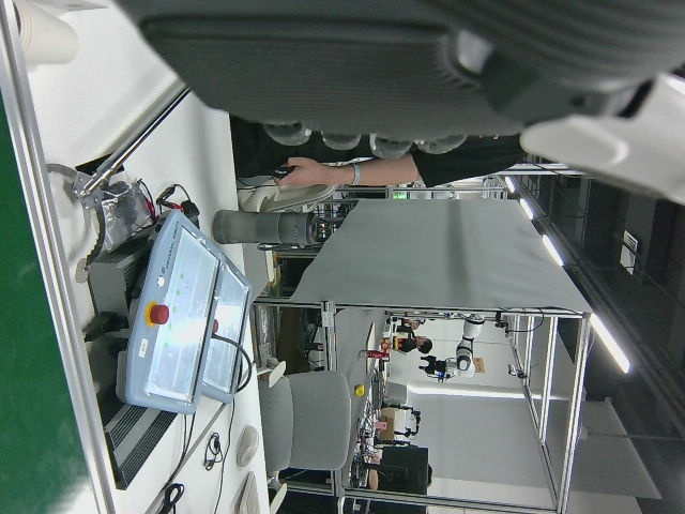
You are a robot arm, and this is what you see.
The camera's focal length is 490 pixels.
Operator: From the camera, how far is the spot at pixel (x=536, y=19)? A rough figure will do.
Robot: 0.07 m
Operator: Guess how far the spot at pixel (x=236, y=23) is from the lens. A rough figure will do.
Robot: 0.08 m
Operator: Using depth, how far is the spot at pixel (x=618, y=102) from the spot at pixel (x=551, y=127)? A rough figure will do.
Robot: 0.01 m
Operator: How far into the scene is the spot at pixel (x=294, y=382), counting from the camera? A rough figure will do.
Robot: 1.73 m
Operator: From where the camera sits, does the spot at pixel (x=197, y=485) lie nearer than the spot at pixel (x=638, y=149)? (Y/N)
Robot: N
